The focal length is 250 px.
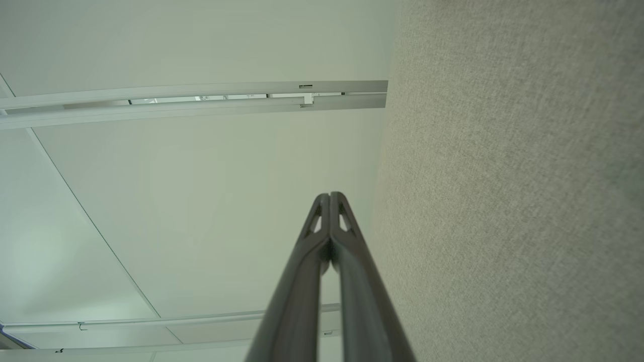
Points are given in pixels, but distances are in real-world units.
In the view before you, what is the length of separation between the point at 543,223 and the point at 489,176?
44mm

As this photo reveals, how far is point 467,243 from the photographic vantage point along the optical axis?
190mm

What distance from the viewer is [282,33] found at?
0.586 m

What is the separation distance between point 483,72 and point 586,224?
0.112m

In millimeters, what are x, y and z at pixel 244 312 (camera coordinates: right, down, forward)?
(-356, 618, 1152)

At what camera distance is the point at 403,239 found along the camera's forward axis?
316 mm

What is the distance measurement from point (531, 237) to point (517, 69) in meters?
0.097

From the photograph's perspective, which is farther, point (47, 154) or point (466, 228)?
point (47, 154)

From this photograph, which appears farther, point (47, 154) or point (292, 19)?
point (47, 154)

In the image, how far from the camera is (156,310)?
1081mm

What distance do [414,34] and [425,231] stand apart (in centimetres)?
21.8

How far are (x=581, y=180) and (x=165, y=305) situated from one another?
1.363m

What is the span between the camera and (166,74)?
0.610 meters

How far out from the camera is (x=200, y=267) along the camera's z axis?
3.156 feet

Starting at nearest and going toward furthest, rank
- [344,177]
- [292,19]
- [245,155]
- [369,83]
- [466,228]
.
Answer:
[466,228]
[292,19]
[369,83]
[245,155]
[344,177]

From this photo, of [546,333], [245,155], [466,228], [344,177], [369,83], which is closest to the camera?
[546,333]

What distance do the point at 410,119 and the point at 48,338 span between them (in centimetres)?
188.7

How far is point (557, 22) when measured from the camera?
116 mm

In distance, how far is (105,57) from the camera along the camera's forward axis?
577mm

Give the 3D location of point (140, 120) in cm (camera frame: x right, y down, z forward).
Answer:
(-48.3, -16.0, 65.7)

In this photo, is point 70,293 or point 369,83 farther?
point 70,293

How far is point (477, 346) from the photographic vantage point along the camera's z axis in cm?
18.3

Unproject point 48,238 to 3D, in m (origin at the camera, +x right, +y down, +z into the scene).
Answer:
(-0.962, 0.206, 0.831)
